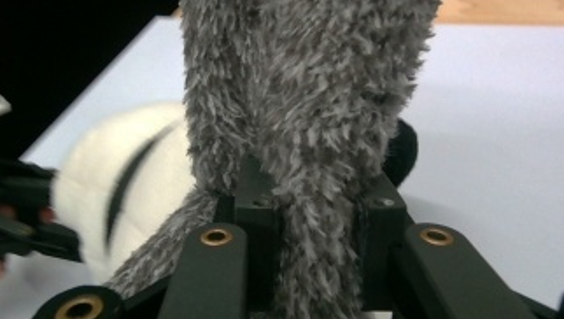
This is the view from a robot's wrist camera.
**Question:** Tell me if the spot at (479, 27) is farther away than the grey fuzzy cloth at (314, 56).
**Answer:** Yes

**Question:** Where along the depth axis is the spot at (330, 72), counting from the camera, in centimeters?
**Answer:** 8.1 centimeters

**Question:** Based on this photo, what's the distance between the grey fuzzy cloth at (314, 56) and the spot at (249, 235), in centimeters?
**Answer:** 4.0 centimeters

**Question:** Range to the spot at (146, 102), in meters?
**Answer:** 0.460 meters

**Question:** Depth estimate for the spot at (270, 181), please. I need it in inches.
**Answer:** 3.4 inches

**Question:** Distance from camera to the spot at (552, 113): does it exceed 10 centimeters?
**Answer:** Yes

